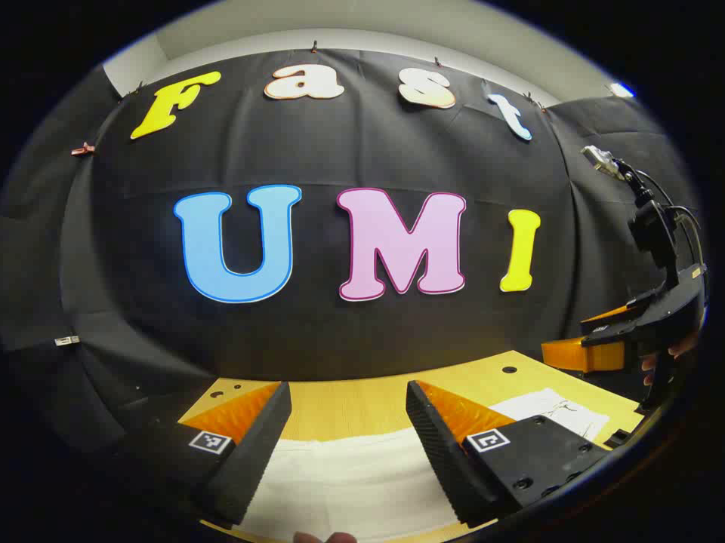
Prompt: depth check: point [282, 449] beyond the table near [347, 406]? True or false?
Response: False

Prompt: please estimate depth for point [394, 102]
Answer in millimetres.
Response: Roughly 579 mm from the viewpoint.

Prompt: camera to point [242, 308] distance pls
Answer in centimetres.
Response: Around 58.3 cm.

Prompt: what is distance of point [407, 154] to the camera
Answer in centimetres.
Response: Approximately 60.8 cm.

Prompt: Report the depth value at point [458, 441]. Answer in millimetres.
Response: Approximately 71 mm.

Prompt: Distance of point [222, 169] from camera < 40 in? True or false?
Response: True

